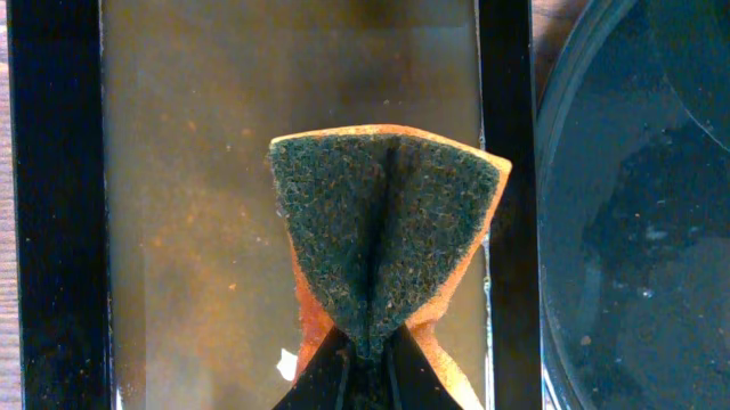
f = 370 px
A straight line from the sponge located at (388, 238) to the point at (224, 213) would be 10.8 centimeters long.
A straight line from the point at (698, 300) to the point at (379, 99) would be 18.3 centimeters long.
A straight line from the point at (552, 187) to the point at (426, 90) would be 7.5 centimeters long.
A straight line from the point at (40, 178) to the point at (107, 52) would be 6.6 centimeters long.
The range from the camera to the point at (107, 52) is 16.5 centimeters.
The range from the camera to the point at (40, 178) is 13.6 centimeters.
